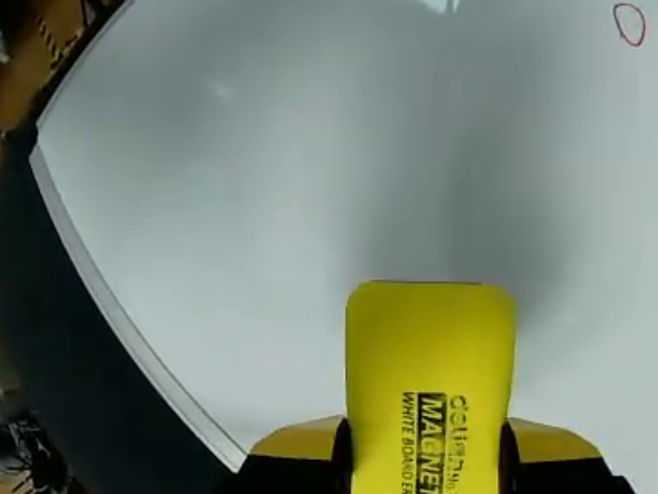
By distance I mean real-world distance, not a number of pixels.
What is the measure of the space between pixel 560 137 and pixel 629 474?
0.634 ft

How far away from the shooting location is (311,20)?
199 millimetres

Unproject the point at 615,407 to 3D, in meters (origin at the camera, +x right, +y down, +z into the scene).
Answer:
(0.140, 0.084, 0.141)

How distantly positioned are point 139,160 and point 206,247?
0.08 m

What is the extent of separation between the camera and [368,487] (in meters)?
0.10

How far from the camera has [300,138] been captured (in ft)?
0.63

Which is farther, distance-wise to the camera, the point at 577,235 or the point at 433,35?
the point at 433,35

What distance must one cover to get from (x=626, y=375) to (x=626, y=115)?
0.14 meters

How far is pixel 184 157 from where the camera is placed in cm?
21.1

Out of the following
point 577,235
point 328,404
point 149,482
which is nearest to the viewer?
point 577,235

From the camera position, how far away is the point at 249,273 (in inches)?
7.61

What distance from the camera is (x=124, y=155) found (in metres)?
0.23

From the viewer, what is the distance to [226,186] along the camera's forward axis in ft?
0.66

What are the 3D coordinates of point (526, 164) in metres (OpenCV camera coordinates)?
(0.093, -0.041, 0.163)

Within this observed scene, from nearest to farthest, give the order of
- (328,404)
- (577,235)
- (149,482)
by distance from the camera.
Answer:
(577,235), (328,404), (149,482)

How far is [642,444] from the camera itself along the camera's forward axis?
134 millimetres

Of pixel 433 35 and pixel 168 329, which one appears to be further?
pixel 168 329

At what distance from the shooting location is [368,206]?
18.1 centimetres

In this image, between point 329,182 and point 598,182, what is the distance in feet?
0.44

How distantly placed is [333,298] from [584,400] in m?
0.14

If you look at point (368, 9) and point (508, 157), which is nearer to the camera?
point (508, 157)

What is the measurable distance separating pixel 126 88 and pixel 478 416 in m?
0.29

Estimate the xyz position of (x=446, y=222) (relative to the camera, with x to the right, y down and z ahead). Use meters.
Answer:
(0.054, -0.012, 0.171)
